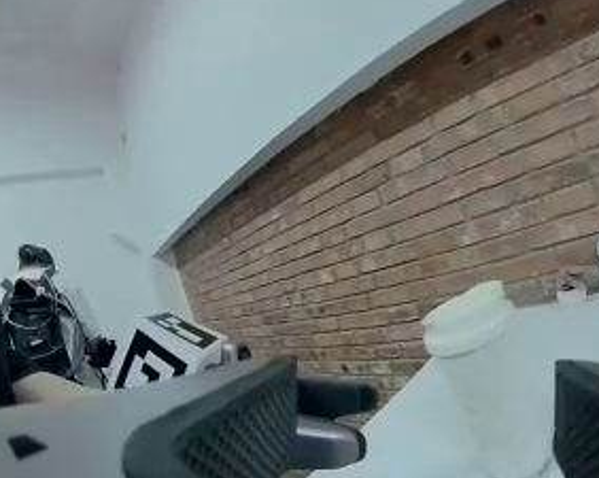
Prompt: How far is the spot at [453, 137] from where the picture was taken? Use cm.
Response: 67.0 cm

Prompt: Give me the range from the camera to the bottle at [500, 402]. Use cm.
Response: 22.4 cm

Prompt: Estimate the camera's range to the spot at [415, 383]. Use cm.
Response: 55.4 cm

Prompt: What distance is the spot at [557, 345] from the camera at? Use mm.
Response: 409 mm

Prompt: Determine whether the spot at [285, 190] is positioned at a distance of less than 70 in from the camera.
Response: yes

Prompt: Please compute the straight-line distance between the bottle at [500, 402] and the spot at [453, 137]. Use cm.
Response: 62.4 cm

